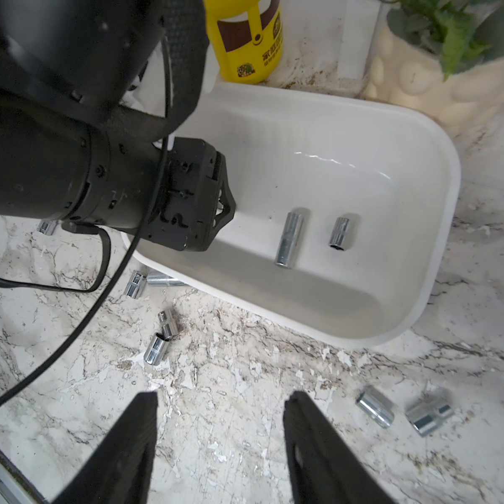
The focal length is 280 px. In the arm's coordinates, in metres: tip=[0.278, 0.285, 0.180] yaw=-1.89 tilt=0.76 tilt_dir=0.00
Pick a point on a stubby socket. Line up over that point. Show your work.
Stubby socket: pixel (340, 234)
Where the gripper would land: (269, 359)
Offset right in the image ~ 0.066 m
Offset up in the image ~ 0.099 m
Image right, in the arm's axes = (cos(yaw), sin(yaw)) = (cos(-1.89), sin(-1.89)) = (-0.314, -0.949)
Image up, in the arm's axes = (-sin(yaw), cos(yaw)) = (0.949, -0.314)
Move = offset right * image right + offset up * image up = 0.066 * (-0.314, -0.949) + 0.099 * (0.949, -0.314) = (0.073, -0.094) m
Goal = tip + move = (0.278, 0.285) + (0.073, -0.094) = (0.351, 0.191) m
Distance to move = sqrt(0.073**2 + (-0.094)**2) = 0.119 m
Lined up to begin with (within 0.02 m)? 0.119 >= 0.02, so no
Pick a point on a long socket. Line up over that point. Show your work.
Long socket: pixel (289, 238)
Where the gripper would land: (269, 359)
Offset right in the image ~ 0.024 m
Offset up in the image ~ 0.099 m
Image right, in the arm's axes = (cos(yaw), sin(yaw)) = (cos(-1.89), sin(-1.89)) = (-0.314, -0.949)
Image up, in the arm's axes = (-sin(yaw), cos(yaw)) = (0.949, -0.314)
Move = offset right * image right + offset up * image up = 0.024 * (-0.314, -0.949) + 0.099 * (0.949, -0.314) = (0.086, -0.054) m
Goal = tip + move = (0.278, 0.285) + (0.086, -0.054) = (0.364, 0.231) m
Distance to move = sqrt(0.086**2 + (-0.054)**2) = 0.102 m
Lined up to begin with (within 0.02 m)? 0.102 >= 0.02, so no
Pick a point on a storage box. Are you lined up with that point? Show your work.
Storage box: pixel (450, 195)
Where the gripper would land: (269, 359)
Offset right in the image ~ 0.125 m
Offset up in the image ~ 0.102 m
Image right, in the arm's axes = (cos(yaw), sin(yaw)) = (cos(-1.89), sin(-1.89)) = (-0.314, -0.949)
Image up, in the arm's axes = (-sin(yaw), cos(yaw)) = (0.949, -0.314)
Move = offset right * image right + offset up * image up = 0.125 * (-0.314, -0.949) + 0.102 * (0.949, -0.314) = (0.058, -0.151) m
Goal = tip + move = (0.278, 0.285) + (0.058, -0.151) = (0.336, 0.134) m
Distance to move = sqrt(0.058**2 + (-0.151)**2) = 0.162 m
Lined up (within 0.02 m)? 0.162 >= 0.02, so no
